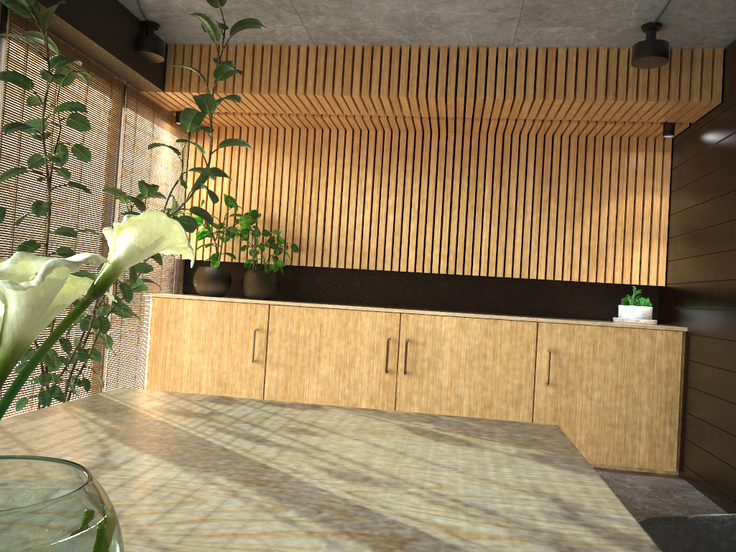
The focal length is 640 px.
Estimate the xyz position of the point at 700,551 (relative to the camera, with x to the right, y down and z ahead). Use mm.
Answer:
(870, 721, 1667)

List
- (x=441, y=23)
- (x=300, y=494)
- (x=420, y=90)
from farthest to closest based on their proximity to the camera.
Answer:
(x=420, y=90), (x=441, y=23), (x=300, y=494)

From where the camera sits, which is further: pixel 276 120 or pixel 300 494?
pixel 276 120

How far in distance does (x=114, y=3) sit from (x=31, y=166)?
1.61 m

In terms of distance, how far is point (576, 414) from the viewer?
5.58 metres

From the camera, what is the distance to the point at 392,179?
648 cm

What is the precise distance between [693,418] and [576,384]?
940mm

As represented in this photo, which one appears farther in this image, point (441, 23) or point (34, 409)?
point (441, 23)

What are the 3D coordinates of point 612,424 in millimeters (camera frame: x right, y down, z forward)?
(2119, 1289, 5536)

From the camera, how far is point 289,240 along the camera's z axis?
260 inches

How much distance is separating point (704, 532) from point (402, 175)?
201 inches

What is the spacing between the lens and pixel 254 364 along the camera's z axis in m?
5.98

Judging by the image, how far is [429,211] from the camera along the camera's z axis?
21.1ft

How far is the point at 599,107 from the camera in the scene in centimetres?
531

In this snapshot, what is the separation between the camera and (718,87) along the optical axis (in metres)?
5.02

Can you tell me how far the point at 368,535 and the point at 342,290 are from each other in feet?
18.0

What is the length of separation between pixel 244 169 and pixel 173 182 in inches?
28.6

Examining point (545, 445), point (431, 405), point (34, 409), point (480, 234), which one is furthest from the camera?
point (480, 234)

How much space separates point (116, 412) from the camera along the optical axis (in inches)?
87.3

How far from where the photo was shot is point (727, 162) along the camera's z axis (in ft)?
15.9

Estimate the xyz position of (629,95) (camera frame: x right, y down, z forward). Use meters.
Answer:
(2.09, -1.44, 5.10)

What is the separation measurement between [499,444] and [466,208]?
15.4 feet

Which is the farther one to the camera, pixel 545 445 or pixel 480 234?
pixel 480 234
